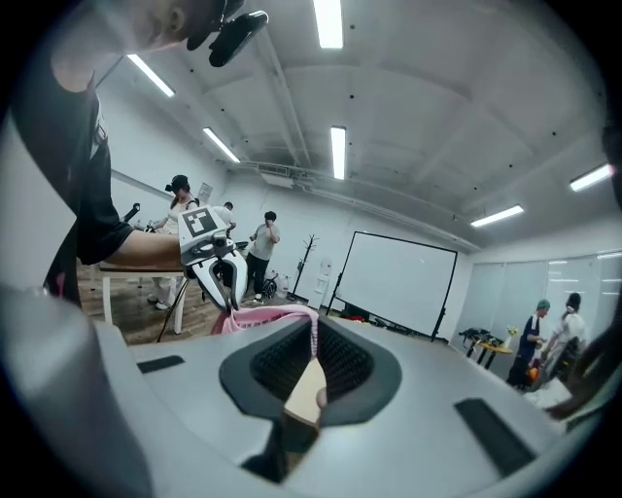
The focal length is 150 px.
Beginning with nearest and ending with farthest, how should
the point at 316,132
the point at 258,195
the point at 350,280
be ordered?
1. the point at 350,280
2. the point at 316,132
3. the point at 258,195

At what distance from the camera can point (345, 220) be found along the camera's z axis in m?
3.793

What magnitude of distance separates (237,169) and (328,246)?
13.410 ft

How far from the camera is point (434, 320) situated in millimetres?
1117

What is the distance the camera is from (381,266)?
156.5 cm

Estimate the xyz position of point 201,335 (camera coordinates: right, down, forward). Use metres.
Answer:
(-1.265, 0.982, 1.223)

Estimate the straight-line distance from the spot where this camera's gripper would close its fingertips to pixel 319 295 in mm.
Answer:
3531

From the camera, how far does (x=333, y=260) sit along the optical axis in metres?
3.644

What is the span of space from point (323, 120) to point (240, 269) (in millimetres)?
3128

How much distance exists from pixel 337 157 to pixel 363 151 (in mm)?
1146

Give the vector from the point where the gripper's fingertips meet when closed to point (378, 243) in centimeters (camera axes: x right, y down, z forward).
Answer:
(73.3, -8.0, 153.5)

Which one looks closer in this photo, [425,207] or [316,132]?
[316,132]

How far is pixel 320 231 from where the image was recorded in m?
3.820

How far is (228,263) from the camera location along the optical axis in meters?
0.251

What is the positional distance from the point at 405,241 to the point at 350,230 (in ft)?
7.549

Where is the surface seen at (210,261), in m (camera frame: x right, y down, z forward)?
(-0.195, 0.028, 0.235)

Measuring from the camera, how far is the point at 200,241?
0.227 m

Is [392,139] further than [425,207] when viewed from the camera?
No

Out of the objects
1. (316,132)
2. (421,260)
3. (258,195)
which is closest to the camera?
(421,260)

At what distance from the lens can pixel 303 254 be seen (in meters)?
3.765

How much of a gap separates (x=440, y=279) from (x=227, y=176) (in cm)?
617.8

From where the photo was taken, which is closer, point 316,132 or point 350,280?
point 350,280

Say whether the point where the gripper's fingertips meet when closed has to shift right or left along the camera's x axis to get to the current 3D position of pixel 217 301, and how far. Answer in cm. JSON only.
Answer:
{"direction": "left", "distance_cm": 14.9}

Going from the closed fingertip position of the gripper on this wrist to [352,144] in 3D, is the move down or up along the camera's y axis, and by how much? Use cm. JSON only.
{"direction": "up", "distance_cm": 218.1}

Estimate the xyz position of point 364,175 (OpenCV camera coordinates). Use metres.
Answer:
(1.287, -1.873, 3.580)

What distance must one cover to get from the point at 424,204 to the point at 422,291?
127.60 inches

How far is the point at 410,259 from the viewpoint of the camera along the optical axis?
1401mm
